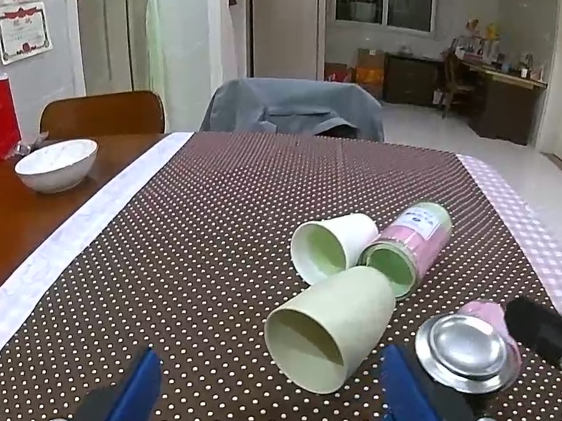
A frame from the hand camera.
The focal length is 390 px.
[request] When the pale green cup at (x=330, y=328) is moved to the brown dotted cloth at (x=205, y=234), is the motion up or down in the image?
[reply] Up
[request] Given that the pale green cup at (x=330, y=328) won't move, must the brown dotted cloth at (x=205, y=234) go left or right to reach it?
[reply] Right
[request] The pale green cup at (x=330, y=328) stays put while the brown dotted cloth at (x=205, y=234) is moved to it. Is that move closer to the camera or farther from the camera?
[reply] Closer
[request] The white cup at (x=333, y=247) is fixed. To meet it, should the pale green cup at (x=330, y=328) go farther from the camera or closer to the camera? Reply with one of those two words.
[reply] Farther
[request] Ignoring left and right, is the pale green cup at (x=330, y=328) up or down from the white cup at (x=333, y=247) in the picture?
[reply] Down
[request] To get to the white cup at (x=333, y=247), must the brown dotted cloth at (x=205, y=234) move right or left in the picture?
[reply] Right
